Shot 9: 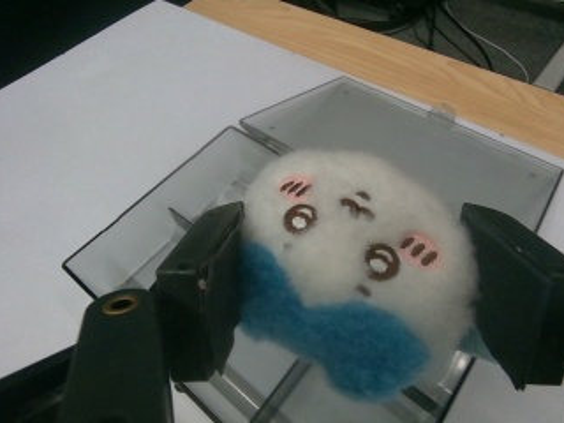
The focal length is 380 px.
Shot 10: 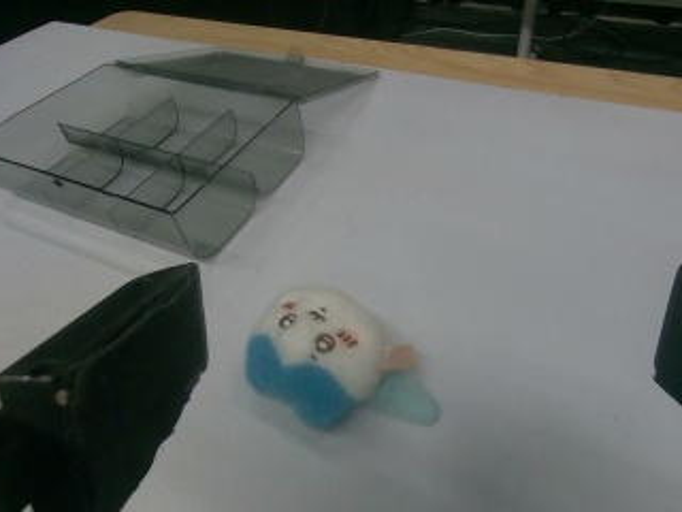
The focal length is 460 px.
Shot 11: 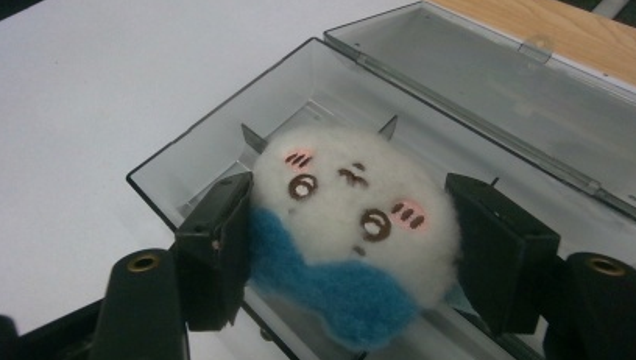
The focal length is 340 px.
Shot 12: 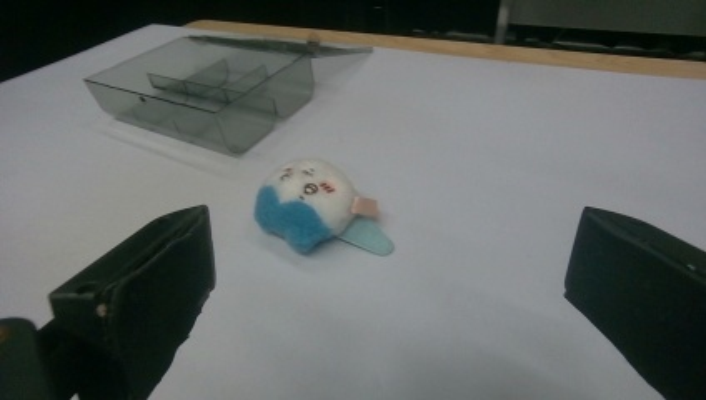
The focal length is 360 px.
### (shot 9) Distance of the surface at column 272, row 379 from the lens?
Roughly 0.196 m

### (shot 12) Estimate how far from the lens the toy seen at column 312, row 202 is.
Roughly 0.204 m

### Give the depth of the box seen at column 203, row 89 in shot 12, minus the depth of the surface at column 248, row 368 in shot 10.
0.148 m

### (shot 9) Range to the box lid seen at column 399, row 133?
Roughly 0.282 m

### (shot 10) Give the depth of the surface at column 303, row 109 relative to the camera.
Roughly 0.388 m

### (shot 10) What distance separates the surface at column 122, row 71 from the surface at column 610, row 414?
Roughly 0.407 m

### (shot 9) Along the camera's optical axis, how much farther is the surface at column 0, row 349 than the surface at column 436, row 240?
Roughly 0.155 m

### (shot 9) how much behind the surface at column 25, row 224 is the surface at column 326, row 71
Roughly 0.060 m

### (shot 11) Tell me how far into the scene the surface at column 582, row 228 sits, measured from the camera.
Roughly 0.174 m

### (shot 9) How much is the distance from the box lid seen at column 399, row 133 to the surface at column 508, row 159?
Roughly 0.078 m

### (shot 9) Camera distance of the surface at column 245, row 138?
Roughly 0.241 m

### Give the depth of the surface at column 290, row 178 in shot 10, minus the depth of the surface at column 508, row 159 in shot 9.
0.073 m

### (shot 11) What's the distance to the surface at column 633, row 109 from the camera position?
Roughly 0.209 m

